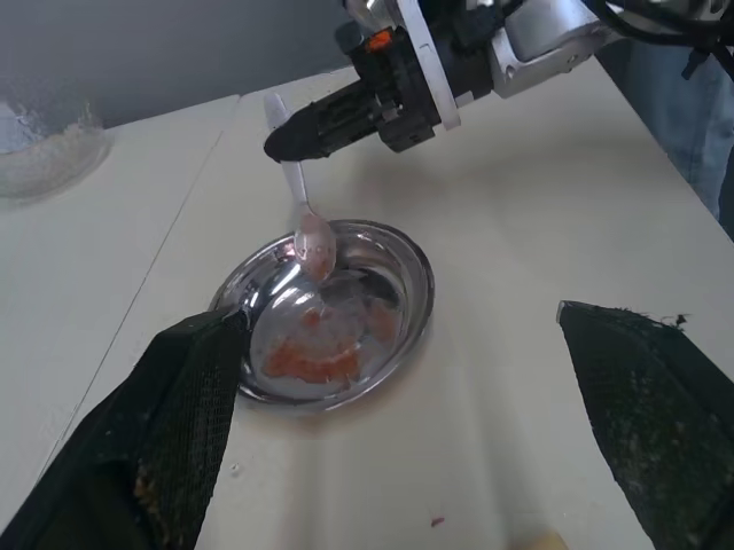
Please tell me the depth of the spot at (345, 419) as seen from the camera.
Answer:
0.231 m
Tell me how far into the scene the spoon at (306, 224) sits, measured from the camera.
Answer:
0.304 m
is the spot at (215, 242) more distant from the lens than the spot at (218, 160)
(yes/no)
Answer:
no
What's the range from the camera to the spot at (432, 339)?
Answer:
0.249 m
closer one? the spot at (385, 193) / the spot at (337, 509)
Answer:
the spot at (337, 509)
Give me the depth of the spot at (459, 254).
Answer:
0.287 m
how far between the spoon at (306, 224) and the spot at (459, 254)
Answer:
0.102 m
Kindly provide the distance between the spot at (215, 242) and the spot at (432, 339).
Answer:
0.216 m
